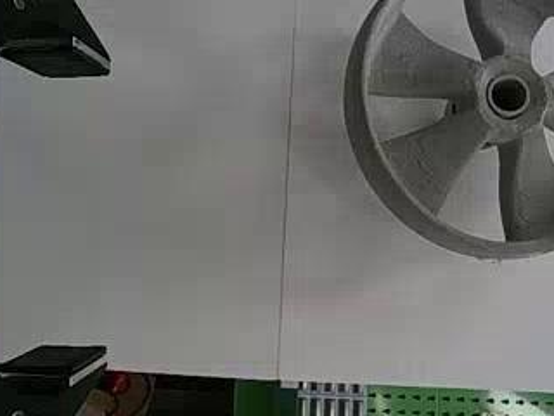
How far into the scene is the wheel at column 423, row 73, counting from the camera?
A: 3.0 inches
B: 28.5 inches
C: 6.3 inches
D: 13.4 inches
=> D: 13.4 inches
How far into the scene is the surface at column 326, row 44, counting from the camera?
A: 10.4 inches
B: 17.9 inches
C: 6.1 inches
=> B: 17.9 inches
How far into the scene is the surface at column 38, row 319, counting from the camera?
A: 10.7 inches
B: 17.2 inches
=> B: 17.2 inches
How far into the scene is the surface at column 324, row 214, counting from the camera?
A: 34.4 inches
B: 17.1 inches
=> B: 17.1 inches
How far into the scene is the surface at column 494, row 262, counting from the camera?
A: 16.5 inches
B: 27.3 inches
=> A: 16.5 inches
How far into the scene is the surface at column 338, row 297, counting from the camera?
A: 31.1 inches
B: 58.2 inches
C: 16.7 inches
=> C: 16.7 inches
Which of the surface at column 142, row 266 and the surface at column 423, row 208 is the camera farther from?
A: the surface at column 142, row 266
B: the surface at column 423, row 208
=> A: the surface at column 142, row 266
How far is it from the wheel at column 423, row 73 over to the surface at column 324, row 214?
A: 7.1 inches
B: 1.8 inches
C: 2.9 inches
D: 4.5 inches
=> A: 7.1 inches
